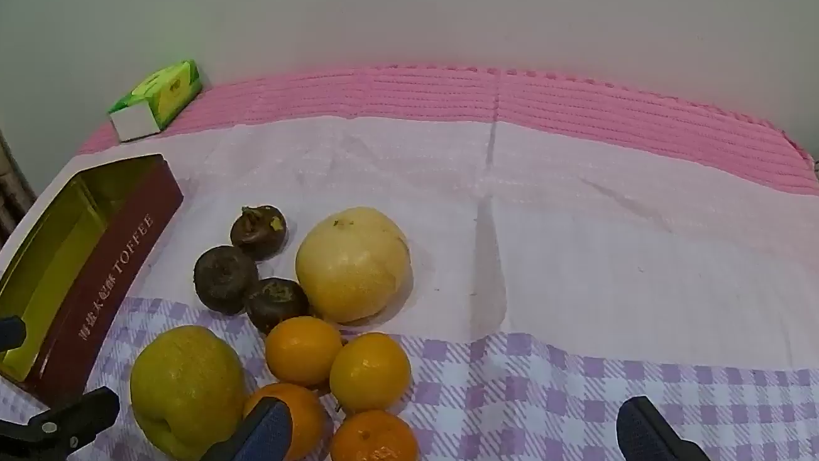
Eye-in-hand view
The pink mat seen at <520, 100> is at a depth of 38.1 centimetres.
Looking through the camera, the pale yellow pear seen at <352, 263> is about 18.7 centimetres away.
Edge to edge, the pale yellow pear seen at <352, 263> spans 6.1 centimetres.
The checked cloth and the green pear seen at <186, 393> differ in depth, and the closer of them is the green pear.
